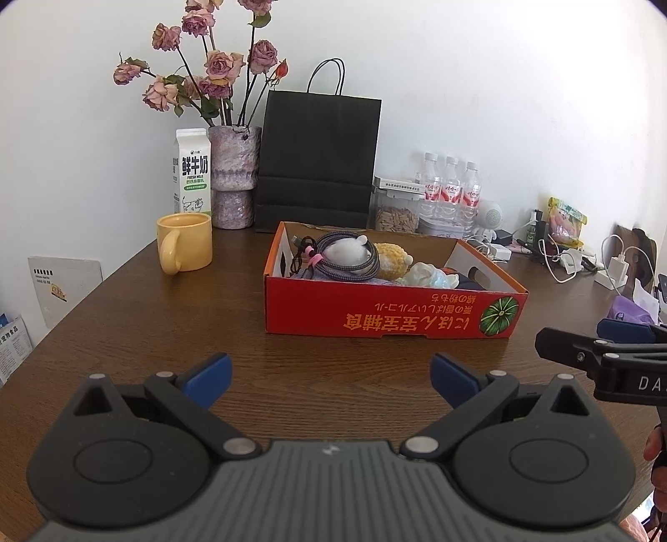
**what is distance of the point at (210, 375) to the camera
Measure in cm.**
10.9 centimeters

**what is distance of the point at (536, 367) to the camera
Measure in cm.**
31.7 centimeters

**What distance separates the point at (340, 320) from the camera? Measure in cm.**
33.7 centimeters

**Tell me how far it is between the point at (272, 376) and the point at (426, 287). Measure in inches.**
7.2 inches

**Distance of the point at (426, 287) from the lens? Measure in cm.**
32.6 centimeters

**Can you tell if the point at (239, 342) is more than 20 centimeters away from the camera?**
yes

